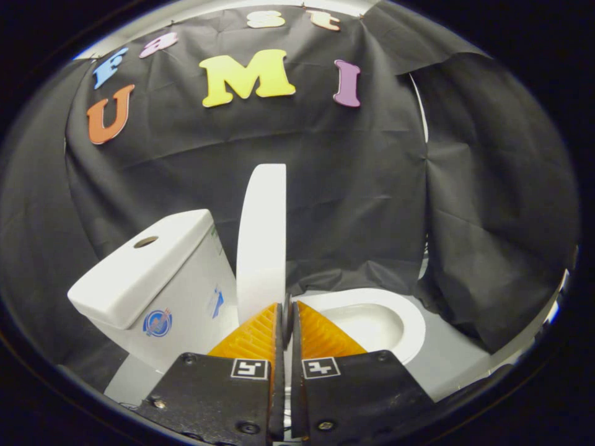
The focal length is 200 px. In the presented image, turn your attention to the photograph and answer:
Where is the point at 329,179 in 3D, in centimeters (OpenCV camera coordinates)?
(16.7, -25.9, 100.6)

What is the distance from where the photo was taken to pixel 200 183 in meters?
0.804

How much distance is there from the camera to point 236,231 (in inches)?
38.37

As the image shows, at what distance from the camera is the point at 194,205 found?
2.777 ft

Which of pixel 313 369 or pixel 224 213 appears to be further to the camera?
pixel 224 213

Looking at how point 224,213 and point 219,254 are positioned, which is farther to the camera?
point 224,213

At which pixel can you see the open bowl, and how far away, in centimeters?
(374, 316), 51.3 centimeters

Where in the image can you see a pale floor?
[449,365]

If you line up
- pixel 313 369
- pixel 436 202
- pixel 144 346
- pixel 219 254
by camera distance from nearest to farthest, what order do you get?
pixel 313 369 → pixel 144 346 → pixel 219 254 → pixel 436 202

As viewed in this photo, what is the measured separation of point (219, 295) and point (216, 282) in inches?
1.35

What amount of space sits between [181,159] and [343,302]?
88.3 centimetres

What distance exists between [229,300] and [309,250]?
2.495ft

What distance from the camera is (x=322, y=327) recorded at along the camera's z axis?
10.4 cm

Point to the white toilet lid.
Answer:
(261, 242)

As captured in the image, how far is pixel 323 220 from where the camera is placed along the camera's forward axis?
3.607 feet

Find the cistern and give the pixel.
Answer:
(151, 272)

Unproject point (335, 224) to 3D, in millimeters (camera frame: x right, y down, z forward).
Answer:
(218, 10, 1131)

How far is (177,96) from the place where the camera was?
1.831ft

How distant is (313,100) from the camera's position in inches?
30.22

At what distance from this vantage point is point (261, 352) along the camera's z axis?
7.8 centimetres

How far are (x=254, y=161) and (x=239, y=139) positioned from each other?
14.1 centimetres
